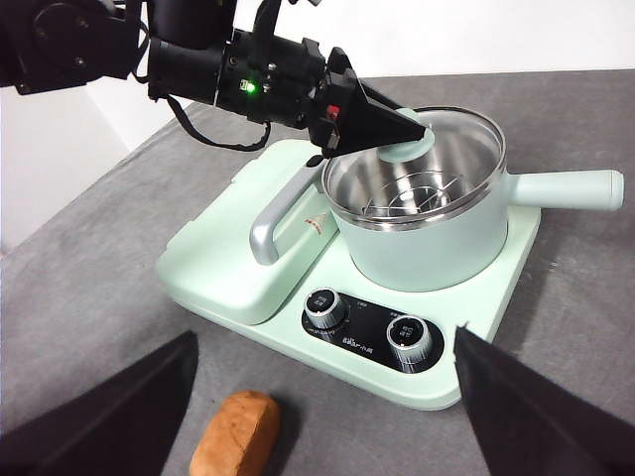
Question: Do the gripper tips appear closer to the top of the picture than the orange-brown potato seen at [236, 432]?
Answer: yes

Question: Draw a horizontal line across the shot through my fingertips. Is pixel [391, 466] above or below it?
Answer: below

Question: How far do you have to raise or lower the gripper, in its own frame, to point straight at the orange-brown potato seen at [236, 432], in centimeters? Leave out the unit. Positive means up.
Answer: -20.8

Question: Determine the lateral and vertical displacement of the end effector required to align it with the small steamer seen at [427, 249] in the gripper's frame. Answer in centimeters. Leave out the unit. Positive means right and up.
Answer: 8.0, -6.6

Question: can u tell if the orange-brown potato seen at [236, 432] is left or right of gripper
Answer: left

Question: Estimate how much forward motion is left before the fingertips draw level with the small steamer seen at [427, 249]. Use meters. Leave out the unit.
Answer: 0.224

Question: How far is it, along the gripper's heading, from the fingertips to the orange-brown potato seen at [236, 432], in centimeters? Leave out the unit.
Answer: 17.8

